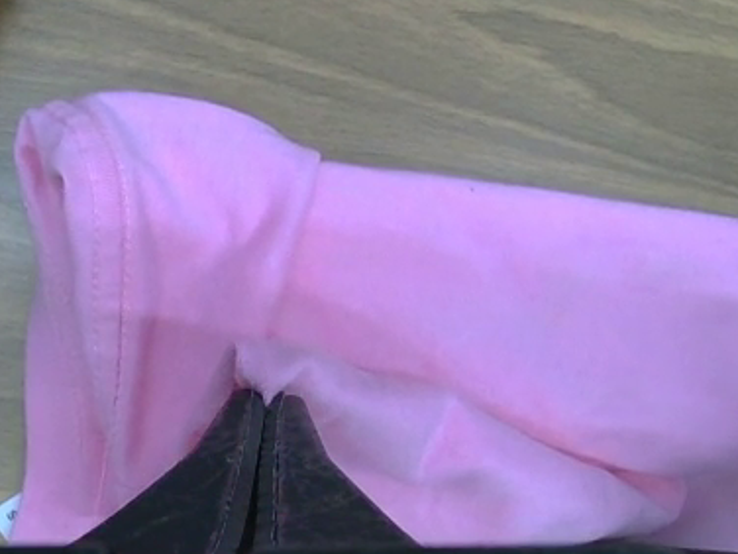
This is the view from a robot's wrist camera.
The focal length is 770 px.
The depth of the light pink t-shirt at pixel 550,334 is 24.0cm.
With the spot at pixel 110,313 set to zero depth, the spot at pixel 576,523 sits at 3.9cm.
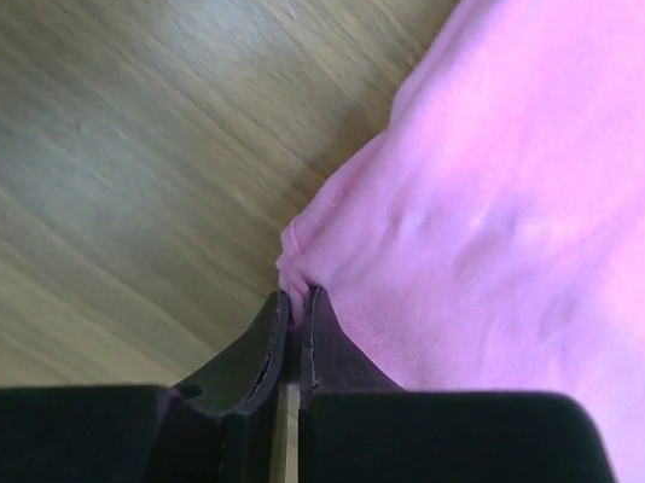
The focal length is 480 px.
The depth of the folded light pink t-shirt at pixel 533,187 is 14.9cm.
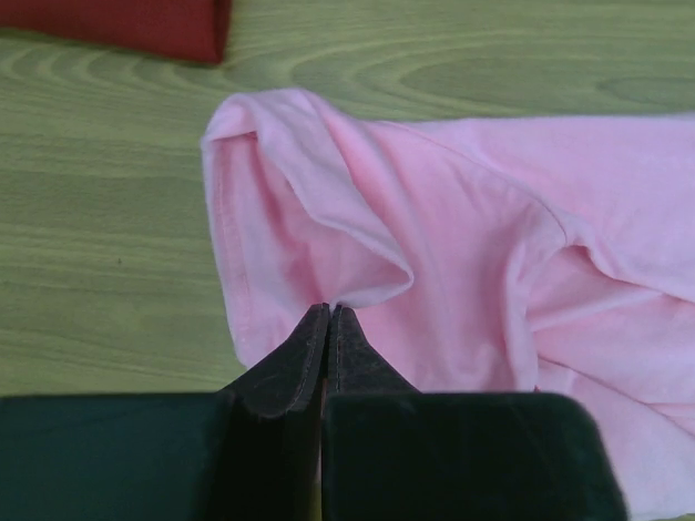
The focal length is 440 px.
The depth of the spot at pixel 294,82 is 22.4cm.
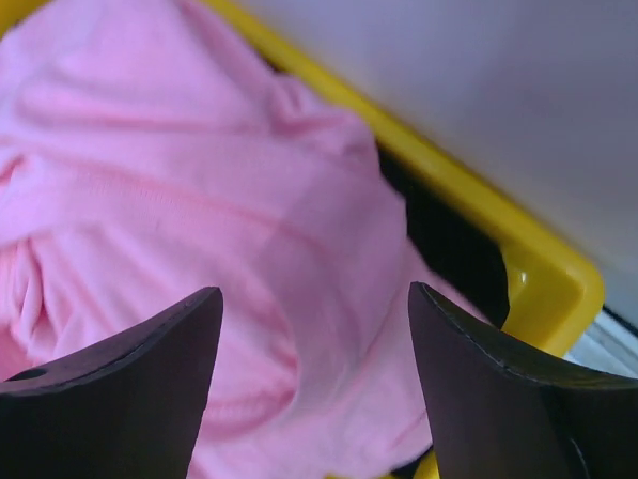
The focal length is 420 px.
The depth of the spot at pixel 513,427 is 6.4cm.
